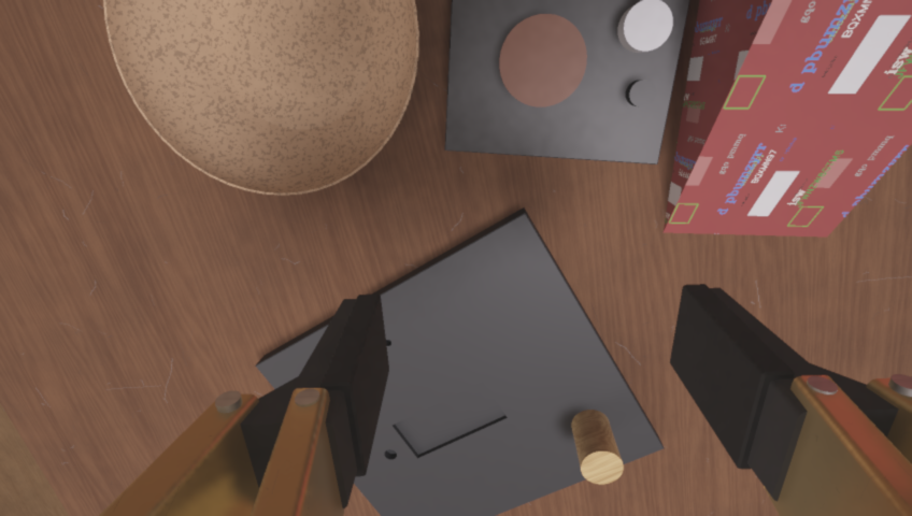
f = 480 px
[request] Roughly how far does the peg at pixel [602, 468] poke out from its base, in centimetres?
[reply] 3 cm
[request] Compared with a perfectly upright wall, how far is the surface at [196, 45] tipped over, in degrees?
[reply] 56°
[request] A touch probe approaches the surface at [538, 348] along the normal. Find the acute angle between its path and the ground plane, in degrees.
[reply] 90°
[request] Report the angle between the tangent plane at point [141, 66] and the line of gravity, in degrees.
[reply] 25°
